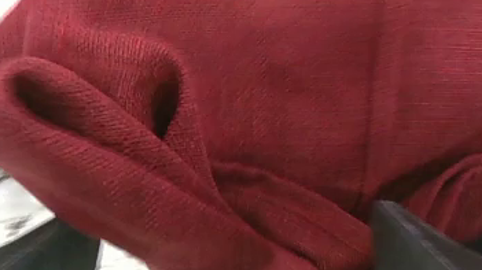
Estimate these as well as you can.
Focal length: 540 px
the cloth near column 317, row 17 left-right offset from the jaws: 0.024 m to the right
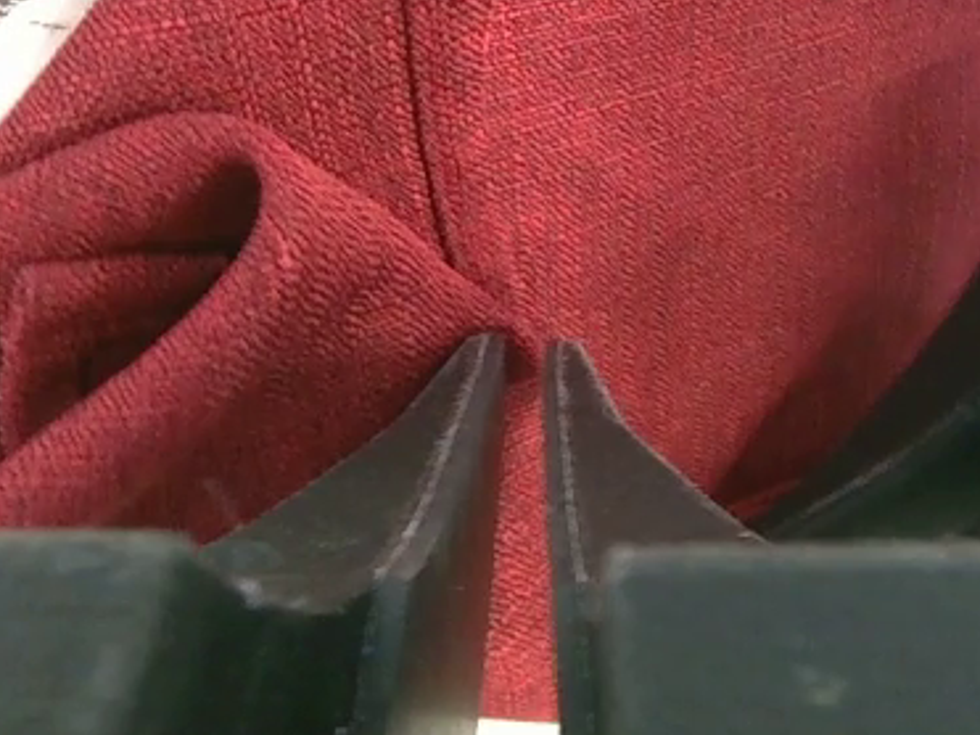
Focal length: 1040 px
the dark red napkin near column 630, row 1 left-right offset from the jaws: 0.016 m to the right
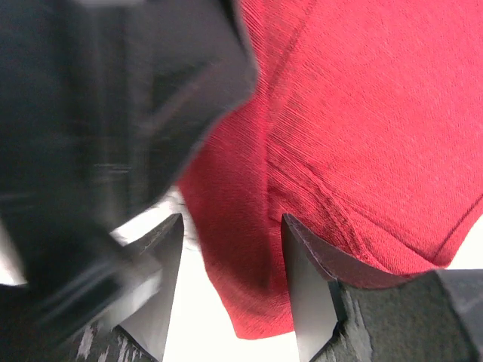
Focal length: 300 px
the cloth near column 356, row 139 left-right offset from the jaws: 0.065 m to the right
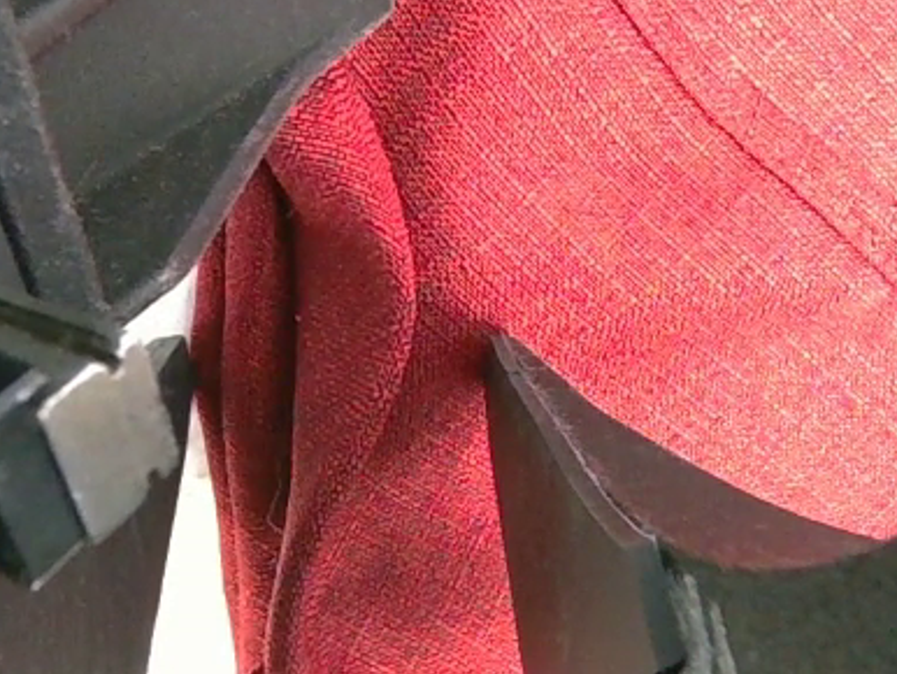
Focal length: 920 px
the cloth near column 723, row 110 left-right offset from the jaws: 0.062 m to the right
